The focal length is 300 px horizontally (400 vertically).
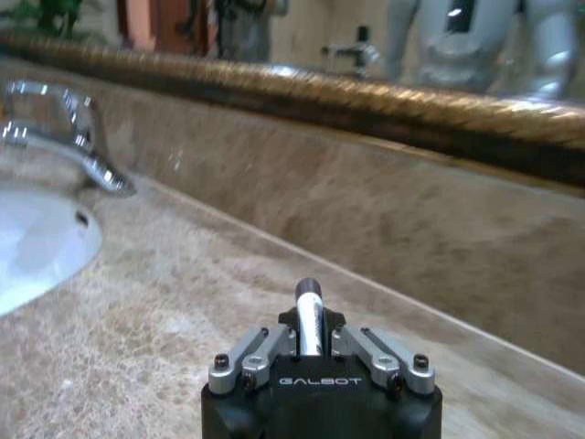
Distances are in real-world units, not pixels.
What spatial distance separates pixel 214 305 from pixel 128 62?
422 millimetres

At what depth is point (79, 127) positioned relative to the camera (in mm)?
492

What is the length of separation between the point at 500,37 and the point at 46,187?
1.208 metres

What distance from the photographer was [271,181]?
0.426 metres

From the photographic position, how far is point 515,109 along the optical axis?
10.27 inches

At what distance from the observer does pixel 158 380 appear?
230 mm

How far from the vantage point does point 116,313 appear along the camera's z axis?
285mm

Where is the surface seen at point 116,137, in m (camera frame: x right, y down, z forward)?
(-0.368, -0.135, 0.613)

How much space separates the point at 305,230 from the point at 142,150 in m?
0.369

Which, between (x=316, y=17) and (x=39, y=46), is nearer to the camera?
(x=39, y=46)

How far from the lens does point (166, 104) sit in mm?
515

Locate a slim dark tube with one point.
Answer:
(309, 321)

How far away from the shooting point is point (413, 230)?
13.24 inches

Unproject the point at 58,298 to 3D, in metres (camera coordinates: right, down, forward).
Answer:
(-0.232, 0.055, 0.292)

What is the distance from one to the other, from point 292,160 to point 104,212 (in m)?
0.302

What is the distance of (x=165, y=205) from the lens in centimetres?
49.9

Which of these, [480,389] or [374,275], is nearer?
[480,389]

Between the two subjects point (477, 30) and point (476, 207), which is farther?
point (477, 30)
